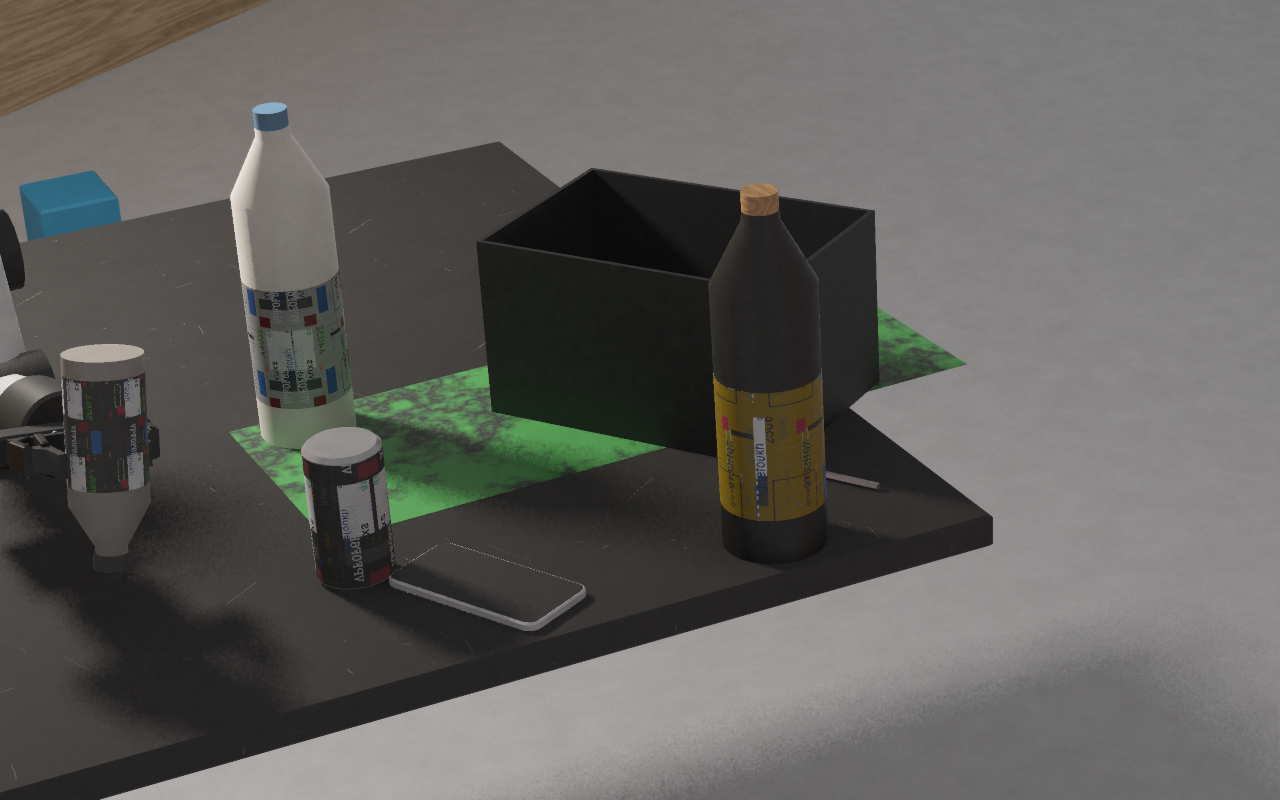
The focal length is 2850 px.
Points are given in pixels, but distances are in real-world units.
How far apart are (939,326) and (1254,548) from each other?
37.17 inches

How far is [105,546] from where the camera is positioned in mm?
2257

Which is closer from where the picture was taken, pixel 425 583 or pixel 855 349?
pixel 425 583

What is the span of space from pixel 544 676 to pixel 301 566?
161.6 cm

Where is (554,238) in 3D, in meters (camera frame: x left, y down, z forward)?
(0.080, -0.151, 2.669)

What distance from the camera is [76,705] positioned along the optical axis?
7.209 feet

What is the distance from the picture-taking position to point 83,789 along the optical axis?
6.946 ft

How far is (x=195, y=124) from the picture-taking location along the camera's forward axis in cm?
618.8

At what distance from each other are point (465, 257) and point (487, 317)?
40.1cm

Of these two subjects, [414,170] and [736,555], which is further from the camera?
[414,170]

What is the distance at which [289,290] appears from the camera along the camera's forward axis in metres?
2.520

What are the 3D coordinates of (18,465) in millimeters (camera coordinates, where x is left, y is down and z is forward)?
(493, 52, 2260)

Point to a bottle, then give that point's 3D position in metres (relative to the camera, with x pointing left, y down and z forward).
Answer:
(291,287), at (0.308, -0.100, 2.519)

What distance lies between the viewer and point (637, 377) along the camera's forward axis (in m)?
2.528

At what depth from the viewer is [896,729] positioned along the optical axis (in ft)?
12.436

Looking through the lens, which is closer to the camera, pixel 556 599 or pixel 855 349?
pixel 556 599

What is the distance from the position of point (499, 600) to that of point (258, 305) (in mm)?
414

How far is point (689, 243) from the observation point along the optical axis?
8.809 ft
